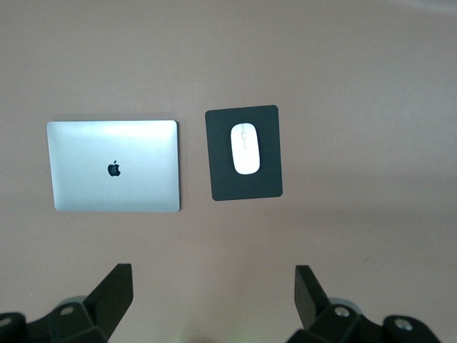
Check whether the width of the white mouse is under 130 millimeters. Yes
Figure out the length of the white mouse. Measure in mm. 110 millimeters
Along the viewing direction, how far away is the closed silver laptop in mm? 641 millimeters
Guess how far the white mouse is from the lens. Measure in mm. 605 millimeters
